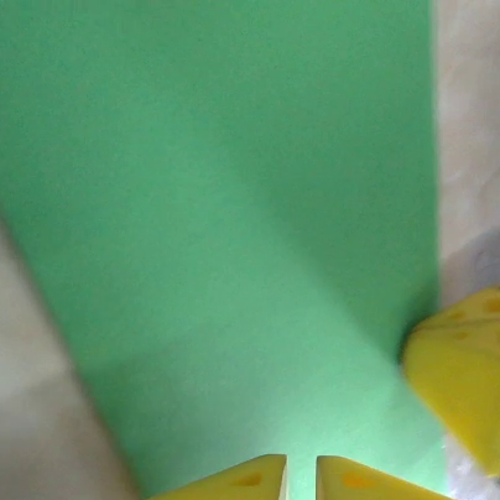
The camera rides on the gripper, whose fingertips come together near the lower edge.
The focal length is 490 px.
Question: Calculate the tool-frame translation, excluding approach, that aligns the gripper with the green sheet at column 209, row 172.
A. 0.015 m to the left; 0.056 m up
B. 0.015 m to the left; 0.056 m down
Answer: A. 0.015 m to the left; 0.056 m up

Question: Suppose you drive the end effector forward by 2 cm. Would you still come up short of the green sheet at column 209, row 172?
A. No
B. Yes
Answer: A. No

